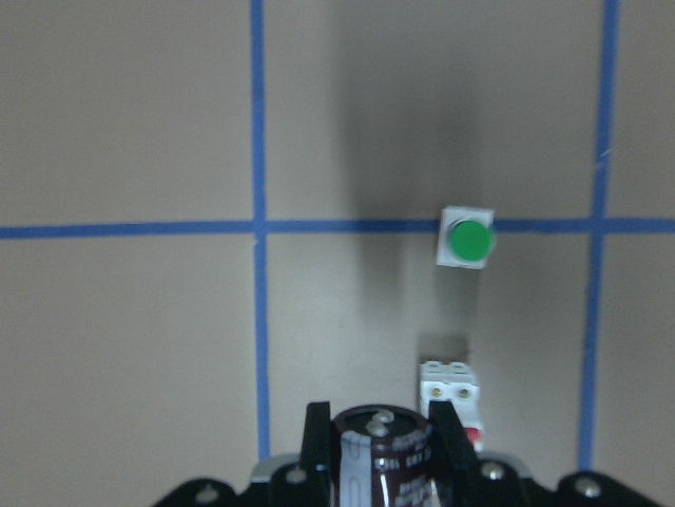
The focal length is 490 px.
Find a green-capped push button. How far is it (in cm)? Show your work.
Location: (469, 238)
Edge pixels: (448, 240), (494, 240)
Size in pixels = 494 − 448 = 46 px
Real size ≈ 2.8 cm
Distance = focal length × real size ÷ size in pixels = 490 × 2.8 ÷ 46 = 29.8 cm
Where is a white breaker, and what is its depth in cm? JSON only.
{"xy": [444, 382], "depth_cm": 31.7}
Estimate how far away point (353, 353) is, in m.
0.35
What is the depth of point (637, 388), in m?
0.33
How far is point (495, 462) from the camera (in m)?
0.12
